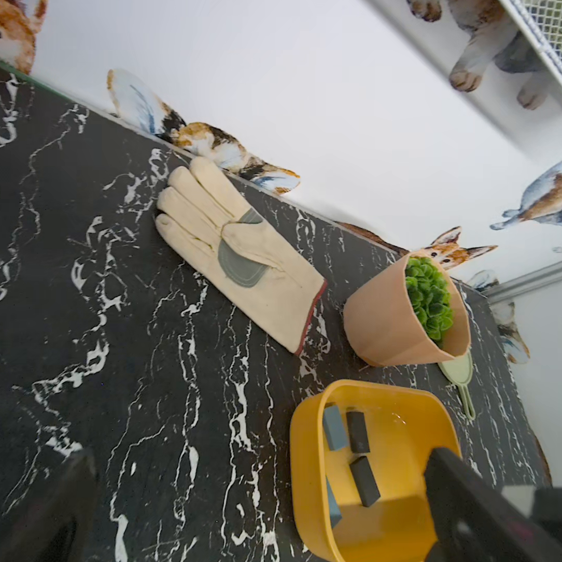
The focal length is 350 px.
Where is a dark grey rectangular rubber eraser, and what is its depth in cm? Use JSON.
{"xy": [360, 466], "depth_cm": 41.2}
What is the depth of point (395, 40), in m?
0.378
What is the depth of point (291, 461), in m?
0.369
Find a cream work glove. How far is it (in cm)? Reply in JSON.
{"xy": [211, 227], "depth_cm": 42.4}
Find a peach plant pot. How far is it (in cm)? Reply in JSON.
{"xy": [388, 339], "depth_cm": 44.1}
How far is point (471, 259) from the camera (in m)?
0.764
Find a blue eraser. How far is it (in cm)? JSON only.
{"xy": [336, 434], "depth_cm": 41.1}
